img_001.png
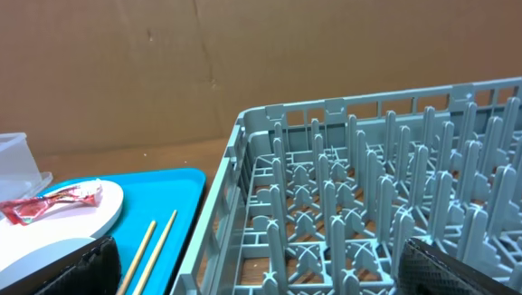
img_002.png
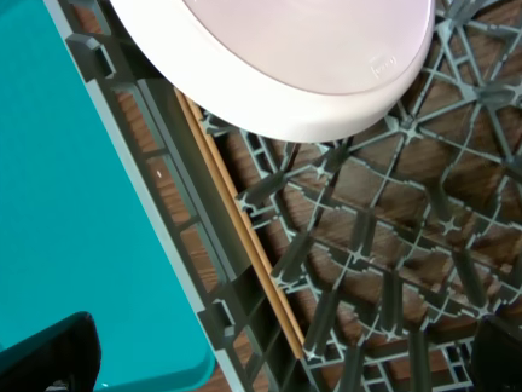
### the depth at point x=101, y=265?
41.0cm

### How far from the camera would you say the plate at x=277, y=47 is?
16.4cm

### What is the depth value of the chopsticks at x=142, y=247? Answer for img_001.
36.1cm

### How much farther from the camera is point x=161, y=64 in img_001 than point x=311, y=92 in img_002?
41.0cm

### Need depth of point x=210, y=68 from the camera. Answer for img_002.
15.8cm

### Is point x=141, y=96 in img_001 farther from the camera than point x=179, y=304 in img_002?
yes

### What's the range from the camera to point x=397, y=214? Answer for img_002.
29.7cm

